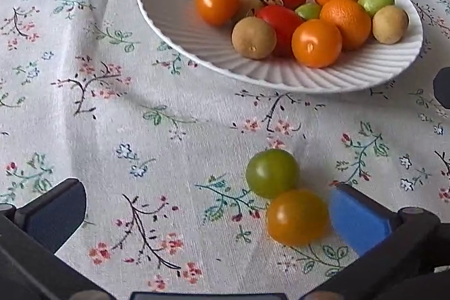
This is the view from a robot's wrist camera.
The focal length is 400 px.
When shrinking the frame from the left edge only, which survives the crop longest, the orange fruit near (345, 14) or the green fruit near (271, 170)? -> The orange fruit.
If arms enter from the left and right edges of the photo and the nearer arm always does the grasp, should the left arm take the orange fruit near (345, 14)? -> No.
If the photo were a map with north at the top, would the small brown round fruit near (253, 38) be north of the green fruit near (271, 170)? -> Yes.
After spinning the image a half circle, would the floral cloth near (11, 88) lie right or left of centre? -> Right.
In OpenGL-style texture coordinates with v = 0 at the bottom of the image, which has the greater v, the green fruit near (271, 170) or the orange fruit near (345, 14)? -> The orange fruit.
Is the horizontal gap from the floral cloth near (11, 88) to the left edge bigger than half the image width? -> No.
